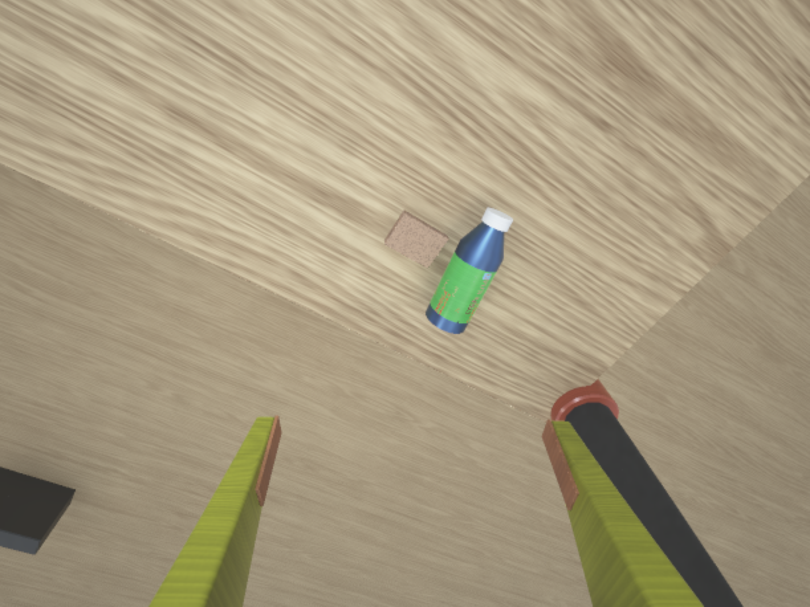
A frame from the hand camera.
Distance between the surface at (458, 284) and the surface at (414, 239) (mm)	69
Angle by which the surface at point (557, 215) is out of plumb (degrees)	90
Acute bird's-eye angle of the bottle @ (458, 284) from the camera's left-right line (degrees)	68
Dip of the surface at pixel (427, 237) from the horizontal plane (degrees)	1
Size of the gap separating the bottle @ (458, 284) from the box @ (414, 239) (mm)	12
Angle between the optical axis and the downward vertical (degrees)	30
